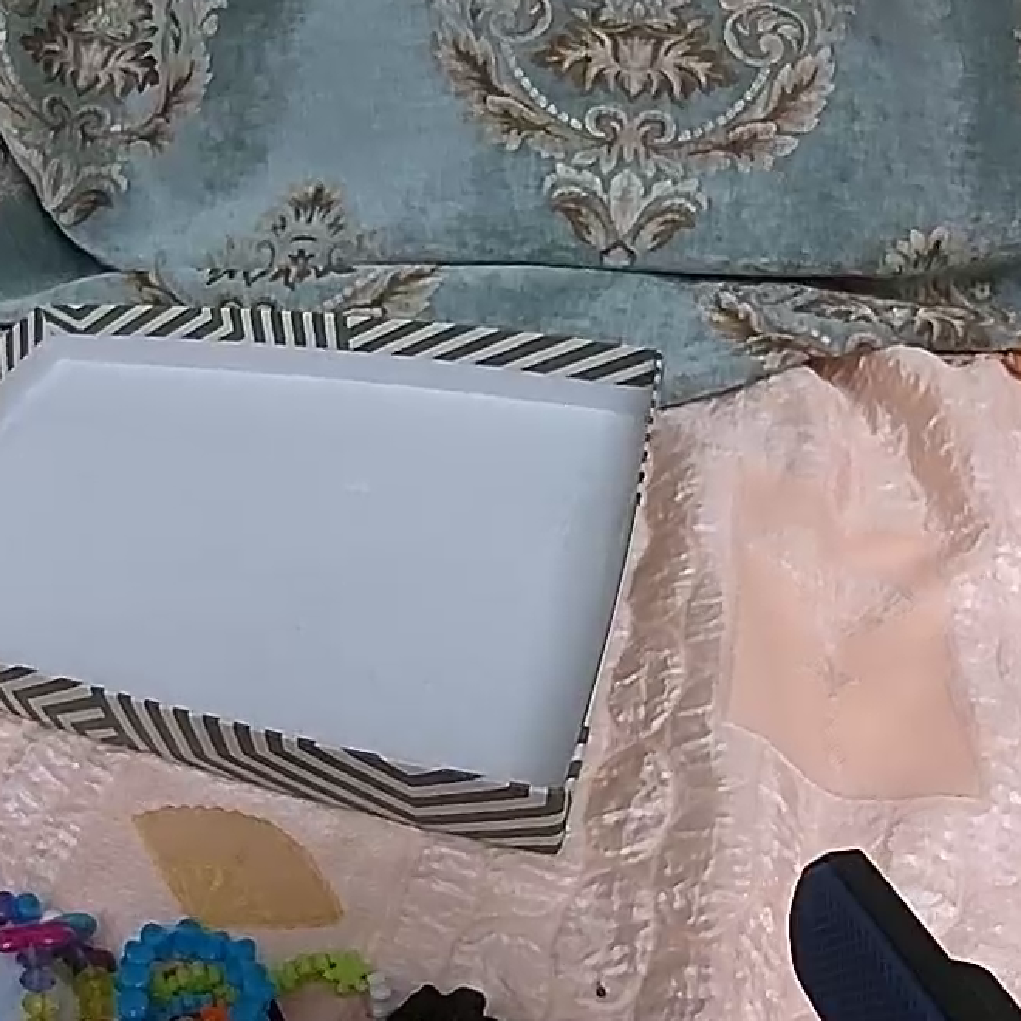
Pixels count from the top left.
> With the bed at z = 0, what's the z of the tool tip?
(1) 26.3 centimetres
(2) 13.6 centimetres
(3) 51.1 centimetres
2
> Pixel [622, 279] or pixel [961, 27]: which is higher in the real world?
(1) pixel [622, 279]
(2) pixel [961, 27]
2
